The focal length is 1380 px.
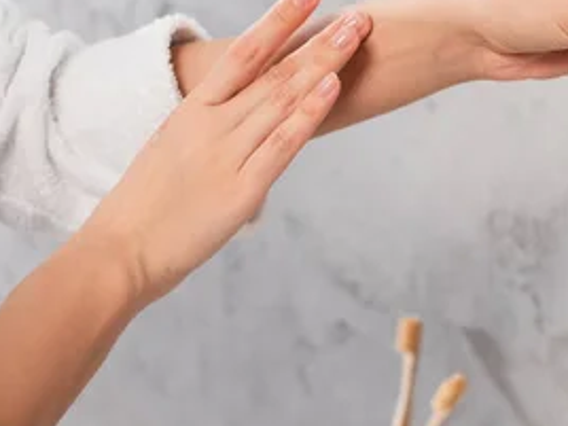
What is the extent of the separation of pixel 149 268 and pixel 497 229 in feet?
1.05

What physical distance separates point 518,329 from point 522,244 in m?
0.06

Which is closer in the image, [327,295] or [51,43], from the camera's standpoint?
[51,43]

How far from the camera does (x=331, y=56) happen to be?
83 cm

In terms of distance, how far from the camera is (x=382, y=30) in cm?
87

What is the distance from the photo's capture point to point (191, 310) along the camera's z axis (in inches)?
50.7

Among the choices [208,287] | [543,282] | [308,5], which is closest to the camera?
[308,5]

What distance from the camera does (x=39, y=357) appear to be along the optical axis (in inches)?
29.0

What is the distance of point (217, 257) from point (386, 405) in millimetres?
222

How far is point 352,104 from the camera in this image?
882mm

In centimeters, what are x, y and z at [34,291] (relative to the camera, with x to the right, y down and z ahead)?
(-14, 4, 76)

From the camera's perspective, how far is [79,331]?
753 millimetres

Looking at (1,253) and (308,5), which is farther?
(1,253)

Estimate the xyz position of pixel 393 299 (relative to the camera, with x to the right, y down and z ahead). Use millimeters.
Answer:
(87, 69, 1096)

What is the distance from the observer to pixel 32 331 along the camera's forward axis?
74 cm

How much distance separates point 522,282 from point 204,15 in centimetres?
38

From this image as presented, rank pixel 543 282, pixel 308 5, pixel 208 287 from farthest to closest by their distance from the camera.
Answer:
pixel 208 287 > pixel 543 282 > pixel 308 5

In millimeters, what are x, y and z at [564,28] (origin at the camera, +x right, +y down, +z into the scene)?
(158, -103, 766)

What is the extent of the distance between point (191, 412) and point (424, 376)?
31 cm

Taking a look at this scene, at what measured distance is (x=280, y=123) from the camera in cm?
81

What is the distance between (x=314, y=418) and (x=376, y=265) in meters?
0.16

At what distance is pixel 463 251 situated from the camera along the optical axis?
1.03 m
